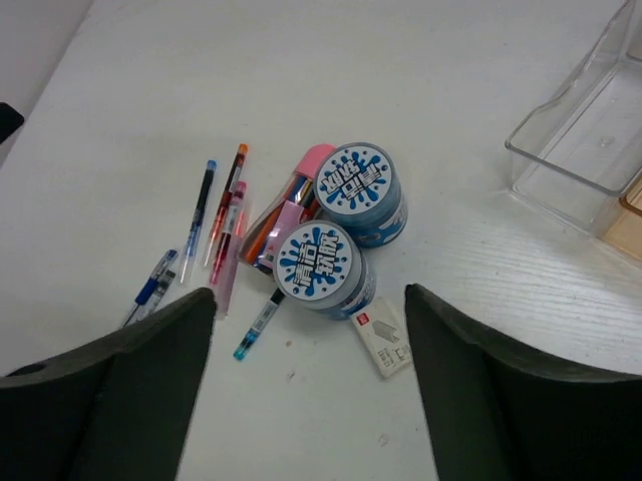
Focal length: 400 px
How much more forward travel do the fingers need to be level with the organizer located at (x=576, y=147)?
approximately 18.4 centimetres
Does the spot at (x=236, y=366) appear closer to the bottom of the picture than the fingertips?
yes
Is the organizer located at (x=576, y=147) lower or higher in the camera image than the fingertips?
higher
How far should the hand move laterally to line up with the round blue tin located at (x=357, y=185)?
3.2 centimetres to the right
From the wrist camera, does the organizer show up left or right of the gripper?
right
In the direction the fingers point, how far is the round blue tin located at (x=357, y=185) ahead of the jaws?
approximately 14.2 centimetres
